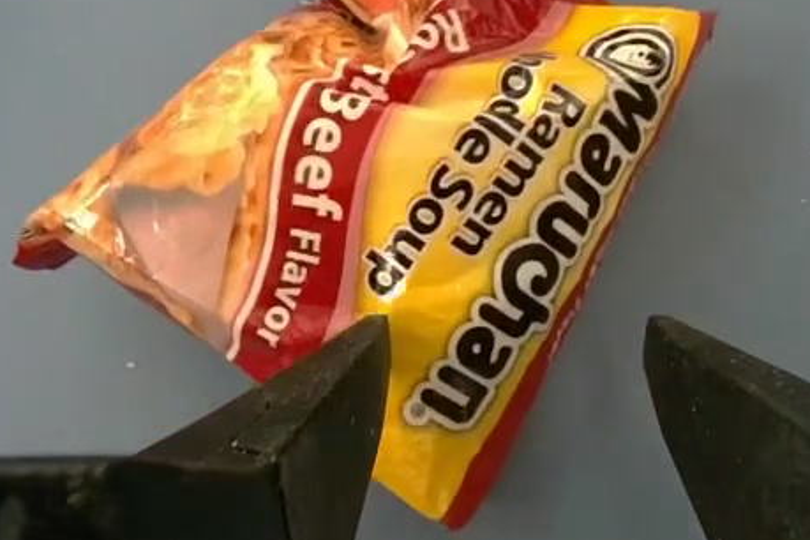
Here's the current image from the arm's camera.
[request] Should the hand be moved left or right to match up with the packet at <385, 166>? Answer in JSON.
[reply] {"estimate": "left"}
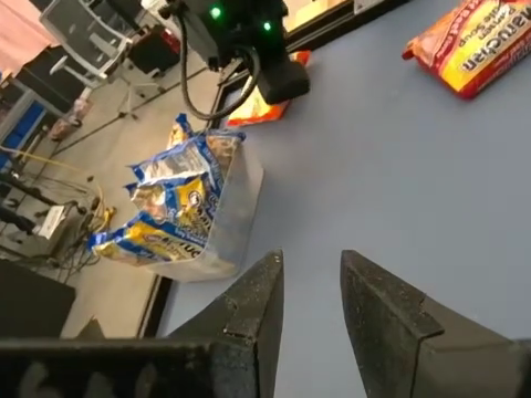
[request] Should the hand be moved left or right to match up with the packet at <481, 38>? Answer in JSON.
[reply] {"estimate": "right"}
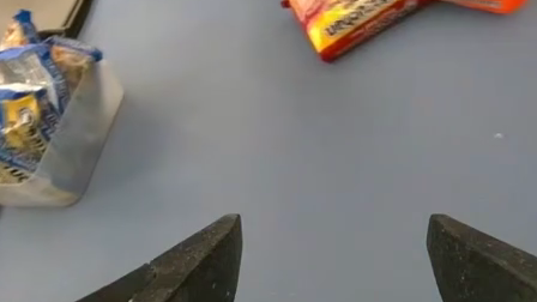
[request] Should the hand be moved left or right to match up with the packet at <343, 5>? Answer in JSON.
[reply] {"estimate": "right"}
